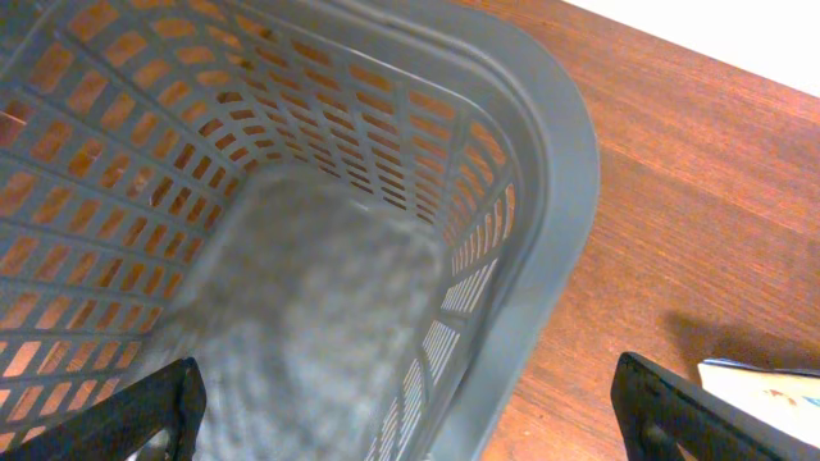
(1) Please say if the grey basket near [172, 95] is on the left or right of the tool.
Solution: Left
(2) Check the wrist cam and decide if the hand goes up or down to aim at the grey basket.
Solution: Up
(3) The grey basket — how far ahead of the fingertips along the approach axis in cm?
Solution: 25.5 centimeters
